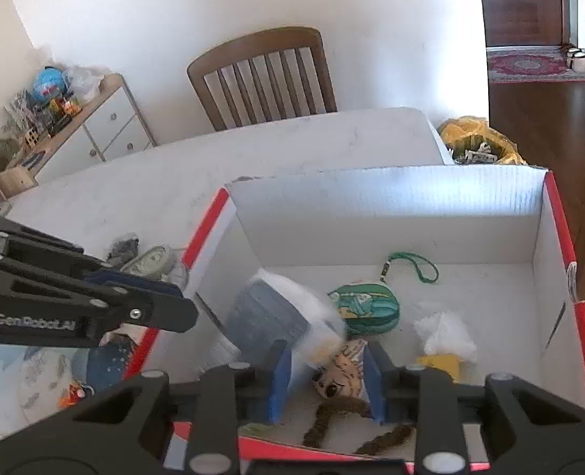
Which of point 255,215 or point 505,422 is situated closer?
point 505,422

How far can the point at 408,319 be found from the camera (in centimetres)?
31.6

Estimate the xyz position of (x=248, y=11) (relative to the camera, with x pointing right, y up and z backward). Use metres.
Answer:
(-0.153, 0.718, -1.109)

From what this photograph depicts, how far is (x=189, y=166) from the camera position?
634mm

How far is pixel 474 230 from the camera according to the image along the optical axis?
307 mm

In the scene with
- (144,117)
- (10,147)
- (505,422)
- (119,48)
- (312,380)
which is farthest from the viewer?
(144,117)

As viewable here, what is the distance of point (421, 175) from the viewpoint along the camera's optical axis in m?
0.287

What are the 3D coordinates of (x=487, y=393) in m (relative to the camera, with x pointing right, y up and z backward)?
(0.045, -0.036, -0.079)

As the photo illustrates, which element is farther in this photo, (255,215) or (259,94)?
(259,94)

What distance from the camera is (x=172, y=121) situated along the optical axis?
4.706ft

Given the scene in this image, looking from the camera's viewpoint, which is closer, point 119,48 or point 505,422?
point 505,422

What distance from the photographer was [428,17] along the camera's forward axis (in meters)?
1.038

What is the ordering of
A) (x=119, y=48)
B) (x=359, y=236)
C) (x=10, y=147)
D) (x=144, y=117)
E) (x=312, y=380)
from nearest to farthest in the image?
(x=312, y=380), (x=359, y=236), (x=10, y=147), (x=119, y=48), (x=144, y=117)

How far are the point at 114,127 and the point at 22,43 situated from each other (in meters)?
0.598

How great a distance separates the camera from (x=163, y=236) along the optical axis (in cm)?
51.8

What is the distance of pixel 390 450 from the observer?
0.797ft

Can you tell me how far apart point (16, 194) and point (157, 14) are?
2.390ft

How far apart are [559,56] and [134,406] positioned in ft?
10.030

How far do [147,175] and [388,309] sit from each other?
0.535m

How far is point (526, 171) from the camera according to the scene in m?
0.250

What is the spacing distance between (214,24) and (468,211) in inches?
45.80

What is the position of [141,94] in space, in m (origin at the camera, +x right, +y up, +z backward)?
(-0.580, 0.541, -1.361)

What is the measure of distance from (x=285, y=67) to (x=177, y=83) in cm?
41.5
